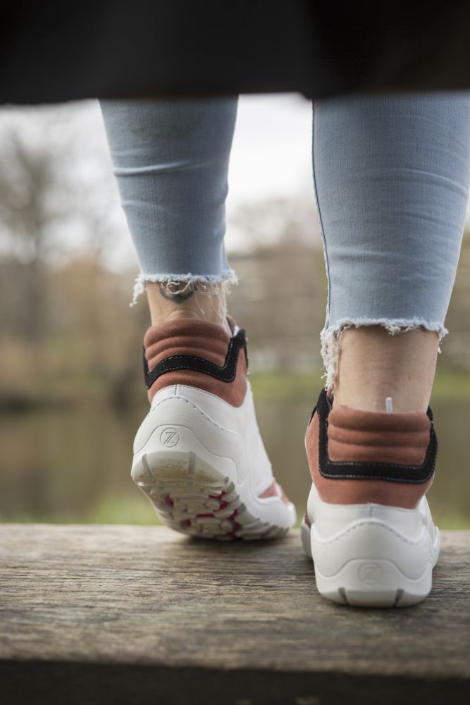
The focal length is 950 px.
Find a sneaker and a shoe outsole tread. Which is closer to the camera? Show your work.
Sneaker: pixel (370, 503), depth ≈ 55.9 cm
Shoe outsole tread: pixel (199, 499), depth ≈ 63.9 cm
Compare the depths: 55.9 < 63.9
Closer: sneaker
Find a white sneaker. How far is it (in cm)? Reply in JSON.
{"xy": [206, 436], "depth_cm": 62.3}
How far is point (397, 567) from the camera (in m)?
0.552
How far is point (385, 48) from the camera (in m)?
0.406
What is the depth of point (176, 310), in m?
0.655
